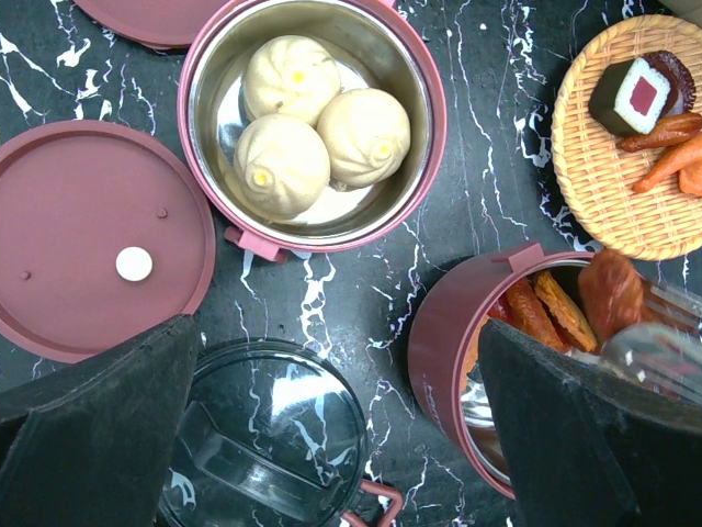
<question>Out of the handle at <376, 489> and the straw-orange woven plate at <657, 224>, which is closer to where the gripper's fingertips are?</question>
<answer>the handle</answer>
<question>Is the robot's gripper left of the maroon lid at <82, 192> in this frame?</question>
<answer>no</answer>
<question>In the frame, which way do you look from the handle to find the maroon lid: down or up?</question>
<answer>up</answer>
